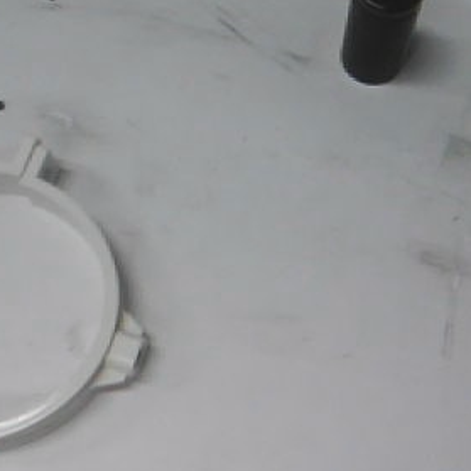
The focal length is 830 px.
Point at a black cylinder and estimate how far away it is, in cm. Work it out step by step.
Pixel: (392, 19)
Opposite edges: (349, 18), (412, 29)
Apparent span = √((412 - 349)² + (29 - 18)²) = 64 px
Actual span ≈ 2.7 cm
Depth = focal length · actual span / apparent span = 830 · 2.7 / 64 = 35.0 cm
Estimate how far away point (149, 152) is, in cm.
38.2
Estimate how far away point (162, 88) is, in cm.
39.1
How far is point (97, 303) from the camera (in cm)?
36.1
